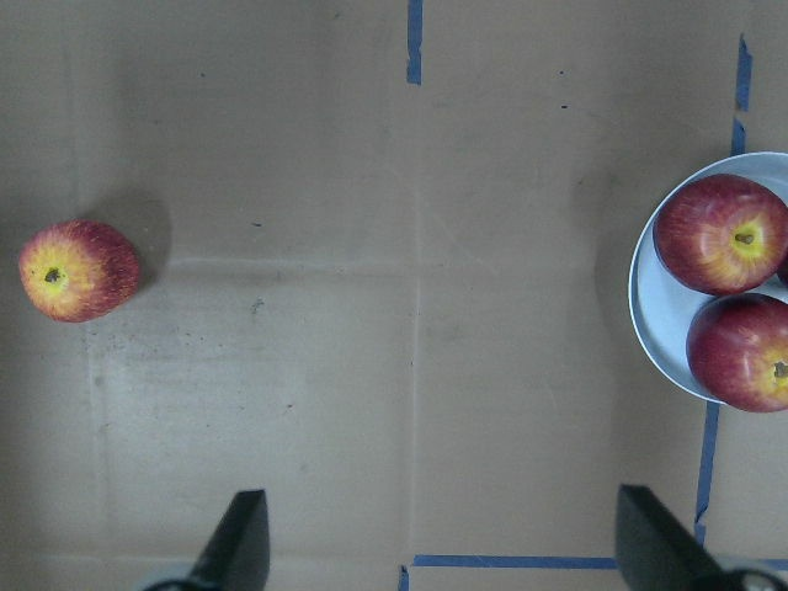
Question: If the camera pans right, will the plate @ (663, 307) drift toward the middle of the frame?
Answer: yes

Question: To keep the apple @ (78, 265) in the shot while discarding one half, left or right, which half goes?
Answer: right

